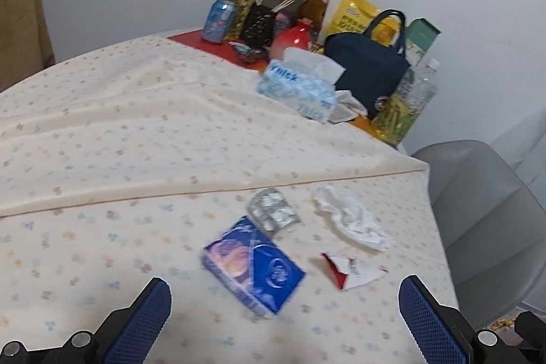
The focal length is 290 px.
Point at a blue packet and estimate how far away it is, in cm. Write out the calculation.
Pixel: (253, 271)
Edges: (220, 236), (286, 301)
Span in pixels = √((286 - 220)² + (301 - 236)²) = 93 px
Actual span ≈ 7.0 cm
Depth = focal length × actual span / span in pixels = 290 × 7.0 / 93 = 21.8 cm
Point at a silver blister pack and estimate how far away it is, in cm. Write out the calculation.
Pixel: (273, 209)
Edges: (256, 193), (283, 229)
Span in pixels = √((283 - 256)² + (229 - 193)²) = 45 px
Actual span ≈ 4.2 cm
Depth = focal length × actual span / span in pixels = 290 × 4.2 / 45 = 27.1 cm
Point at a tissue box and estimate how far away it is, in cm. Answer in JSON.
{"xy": [299, 85], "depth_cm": 46.6}
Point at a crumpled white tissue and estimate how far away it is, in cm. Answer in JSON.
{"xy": [351, 218], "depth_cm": 30.9}
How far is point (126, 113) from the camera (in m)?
0.285
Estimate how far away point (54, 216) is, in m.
0.172
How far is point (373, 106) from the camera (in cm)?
67.2
